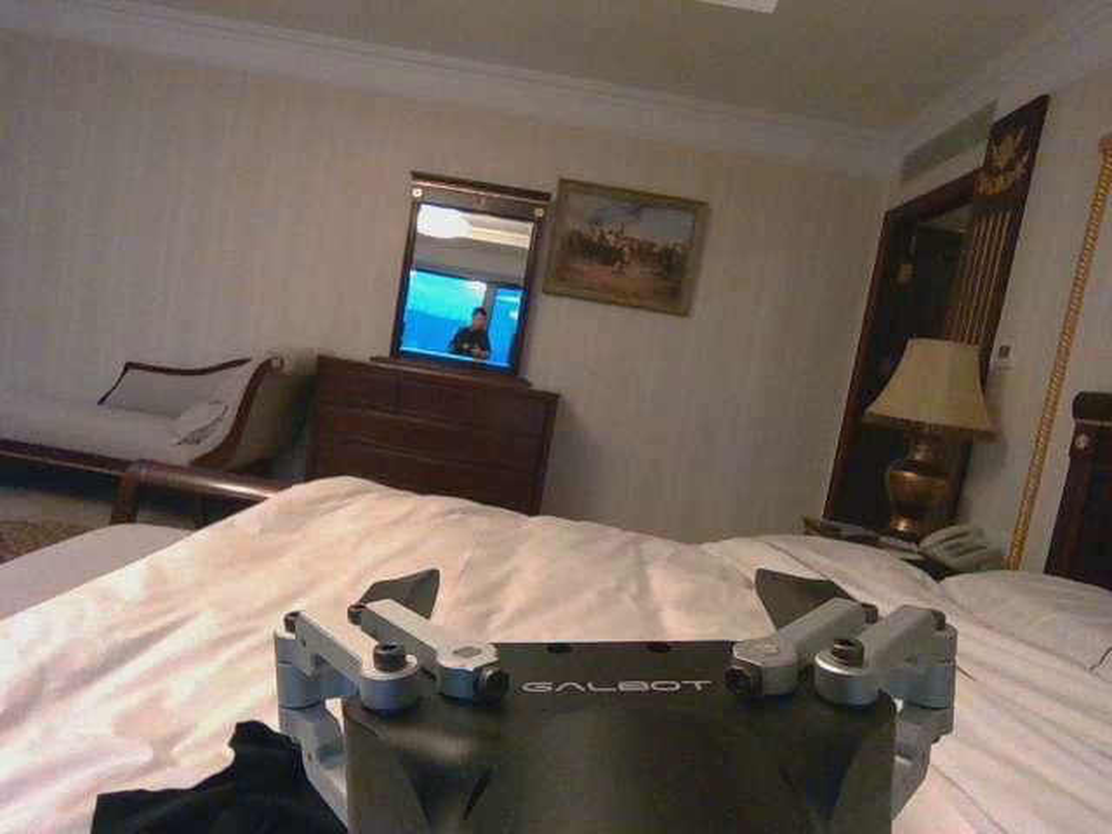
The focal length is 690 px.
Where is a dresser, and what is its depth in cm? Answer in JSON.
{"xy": [400, 424], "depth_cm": 320.2}
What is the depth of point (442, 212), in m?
3.544
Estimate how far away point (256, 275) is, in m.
3.598
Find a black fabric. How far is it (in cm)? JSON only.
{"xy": [261, 794], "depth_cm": 52.8}
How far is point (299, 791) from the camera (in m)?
0.530
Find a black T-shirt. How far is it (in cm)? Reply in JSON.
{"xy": [469, 337], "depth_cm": 361.5}
